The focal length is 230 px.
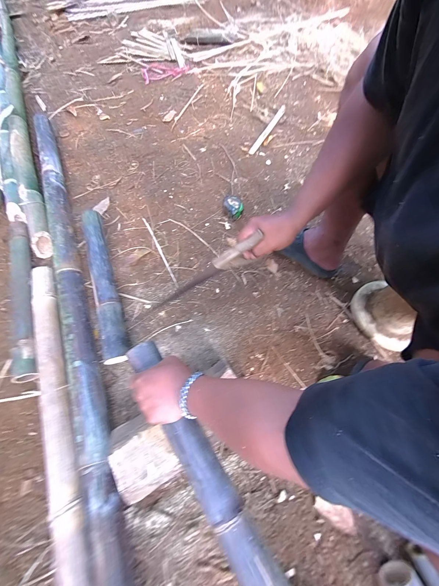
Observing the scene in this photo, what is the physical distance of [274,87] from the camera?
1197 millimetres

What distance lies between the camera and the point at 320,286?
0.69 m

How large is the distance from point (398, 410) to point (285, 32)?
209.7 centimetres

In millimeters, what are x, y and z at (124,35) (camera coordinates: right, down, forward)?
(-632, -1716, 1533)

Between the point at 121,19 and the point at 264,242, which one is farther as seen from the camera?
the point at 121,19

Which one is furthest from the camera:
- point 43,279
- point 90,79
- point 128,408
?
point 90,79

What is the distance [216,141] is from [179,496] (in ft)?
3.97

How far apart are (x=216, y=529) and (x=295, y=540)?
0.749ft

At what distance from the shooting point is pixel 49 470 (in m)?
0.46

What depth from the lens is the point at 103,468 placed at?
457 millimetres

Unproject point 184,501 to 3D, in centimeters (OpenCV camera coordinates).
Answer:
(-7.5, 44.0, 48.7)

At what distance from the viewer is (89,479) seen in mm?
442

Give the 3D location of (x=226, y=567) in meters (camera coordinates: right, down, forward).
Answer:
(0.014, 0.518, 0.433)

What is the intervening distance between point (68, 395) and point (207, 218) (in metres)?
0.66

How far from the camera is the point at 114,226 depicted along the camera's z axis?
0.83 m

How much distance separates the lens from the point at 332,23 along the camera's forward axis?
130.1 cm

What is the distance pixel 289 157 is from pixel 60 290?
97.6 centimetres

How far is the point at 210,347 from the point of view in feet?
2.07

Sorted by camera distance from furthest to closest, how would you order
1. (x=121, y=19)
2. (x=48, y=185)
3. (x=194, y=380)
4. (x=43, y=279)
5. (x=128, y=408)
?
(x=121, y=19)
(x=48, y=185)
(x=43, y=279)
(x=128, y=408)
(x=194, y=380)

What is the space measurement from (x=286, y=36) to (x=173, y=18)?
0.86 m

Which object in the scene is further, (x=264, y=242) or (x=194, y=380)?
(x=264, y=242)

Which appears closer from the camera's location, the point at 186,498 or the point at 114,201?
the point at 186,498

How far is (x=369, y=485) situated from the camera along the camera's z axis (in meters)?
0.15
